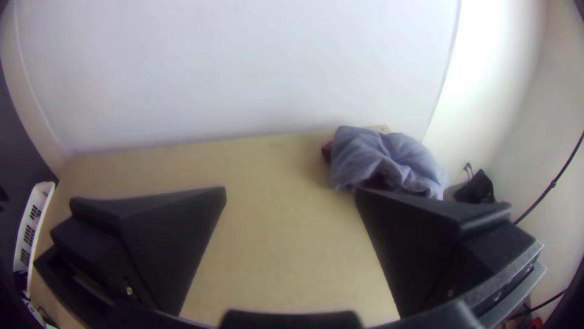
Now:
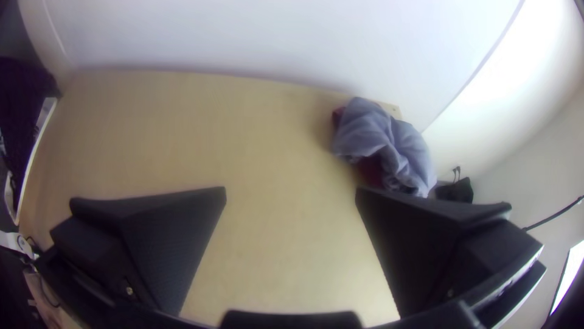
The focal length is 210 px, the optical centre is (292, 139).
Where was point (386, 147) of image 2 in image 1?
[383, 162]
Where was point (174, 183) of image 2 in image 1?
hidden
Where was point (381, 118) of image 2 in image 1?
[369, 138]
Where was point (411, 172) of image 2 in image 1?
[417, 176]
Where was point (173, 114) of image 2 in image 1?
[165, 186]
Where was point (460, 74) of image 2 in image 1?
[434, 70]
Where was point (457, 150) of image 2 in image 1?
[460, 147]
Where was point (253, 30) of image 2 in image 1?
[227, 92]
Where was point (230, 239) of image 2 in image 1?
[244, 299]
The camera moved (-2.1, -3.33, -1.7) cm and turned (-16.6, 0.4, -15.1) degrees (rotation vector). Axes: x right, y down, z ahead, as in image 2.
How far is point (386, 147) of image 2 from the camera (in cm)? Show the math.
Match in image 1: (383, 162)
Lens distortion: too large to triangulate
Estimated depth ~ 34.3 cm
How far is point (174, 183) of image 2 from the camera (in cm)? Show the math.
Match in image 1: hidden, so can't triangulate
Estimated depth ~ 35.9 cm
